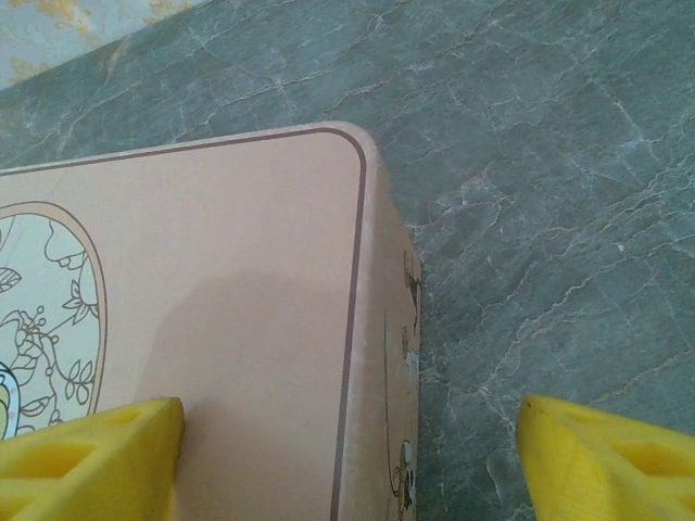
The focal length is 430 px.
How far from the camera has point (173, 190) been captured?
0.120 metres

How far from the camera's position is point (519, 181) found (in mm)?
181

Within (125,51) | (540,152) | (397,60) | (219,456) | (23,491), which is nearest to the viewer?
(23,491)

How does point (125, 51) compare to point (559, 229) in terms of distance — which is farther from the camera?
point (125, 51)

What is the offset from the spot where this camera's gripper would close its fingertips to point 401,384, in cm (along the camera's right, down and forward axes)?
(1.4, 0.2, 3.1)

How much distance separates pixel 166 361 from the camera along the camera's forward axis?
100 mm

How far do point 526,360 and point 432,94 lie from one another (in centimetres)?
13.5

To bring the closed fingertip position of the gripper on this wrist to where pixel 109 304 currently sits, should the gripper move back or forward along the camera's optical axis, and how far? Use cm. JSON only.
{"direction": "forward", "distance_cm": 1.9}

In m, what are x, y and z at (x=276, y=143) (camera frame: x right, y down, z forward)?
(-0.021, -0.031, 0.116)

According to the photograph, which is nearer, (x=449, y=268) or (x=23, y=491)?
(x=23, y=491)

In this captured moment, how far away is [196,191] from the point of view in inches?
4.63

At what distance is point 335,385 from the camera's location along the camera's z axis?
8.7cm

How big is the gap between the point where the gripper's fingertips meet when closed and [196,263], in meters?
0.055

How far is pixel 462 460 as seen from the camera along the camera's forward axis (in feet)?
0.491

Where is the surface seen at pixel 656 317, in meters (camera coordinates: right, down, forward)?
(0.107, 0.021, 0.147)

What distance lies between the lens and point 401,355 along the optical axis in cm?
12.5

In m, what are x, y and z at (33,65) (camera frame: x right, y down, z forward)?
(-0.273, -0.164, 0.360)

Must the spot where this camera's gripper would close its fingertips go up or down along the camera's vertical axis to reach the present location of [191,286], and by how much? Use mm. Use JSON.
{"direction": "up", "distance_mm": 28}

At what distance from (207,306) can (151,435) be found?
0.104 ft

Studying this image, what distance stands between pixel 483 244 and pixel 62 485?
155mm

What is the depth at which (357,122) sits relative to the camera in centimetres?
22.0

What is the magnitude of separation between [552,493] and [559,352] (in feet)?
0.266

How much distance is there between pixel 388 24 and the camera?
0.787ft

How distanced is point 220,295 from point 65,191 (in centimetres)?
7.3

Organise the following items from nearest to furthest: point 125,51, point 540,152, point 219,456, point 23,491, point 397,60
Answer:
point 23,491 < point 219,456 < point 540,152 < point 397,60 < point 125,51

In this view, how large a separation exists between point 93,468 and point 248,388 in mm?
33

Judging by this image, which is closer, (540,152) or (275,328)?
(275,328)
